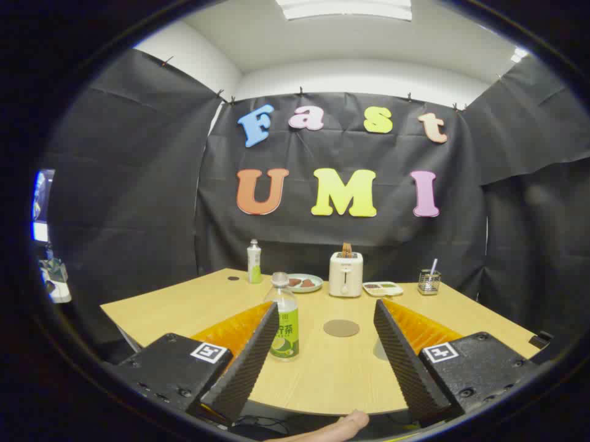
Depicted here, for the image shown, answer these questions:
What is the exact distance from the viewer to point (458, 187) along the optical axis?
2.735 ft

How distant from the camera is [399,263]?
0.884 meters

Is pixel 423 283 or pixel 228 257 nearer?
pixel 423 283

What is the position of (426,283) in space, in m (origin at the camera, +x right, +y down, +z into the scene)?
(0.484, 0.277, 0.590)

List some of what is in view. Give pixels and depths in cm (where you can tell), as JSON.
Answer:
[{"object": "wire holder", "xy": [429, 281]}, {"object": "boxy cream toaster", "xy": [346, 274], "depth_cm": 65.9}, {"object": "pale wooden table", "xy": [201, 307], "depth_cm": 49.4}, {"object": "plate", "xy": [306, 282], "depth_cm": 81.5}, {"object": "bottle", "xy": [284, 318], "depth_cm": 27.9}, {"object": "shallow tray", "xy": [383, 288], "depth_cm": 68.9}]

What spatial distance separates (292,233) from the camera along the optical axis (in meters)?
1.021

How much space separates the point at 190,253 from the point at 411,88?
2.017 m

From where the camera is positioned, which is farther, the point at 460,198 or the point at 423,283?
the point at 460,198

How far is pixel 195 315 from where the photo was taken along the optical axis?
1.428 ft

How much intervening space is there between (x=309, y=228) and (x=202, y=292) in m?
0.622

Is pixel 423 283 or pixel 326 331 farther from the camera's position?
pixel 423 283

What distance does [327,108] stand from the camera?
1081mm

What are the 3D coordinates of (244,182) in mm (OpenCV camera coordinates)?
(-297, -253, 1110)

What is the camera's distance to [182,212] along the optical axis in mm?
987

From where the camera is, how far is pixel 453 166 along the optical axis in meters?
0.850

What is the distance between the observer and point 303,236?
3.304 ft

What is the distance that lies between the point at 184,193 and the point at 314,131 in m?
0.869

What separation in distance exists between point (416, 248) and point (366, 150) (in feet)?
2.237
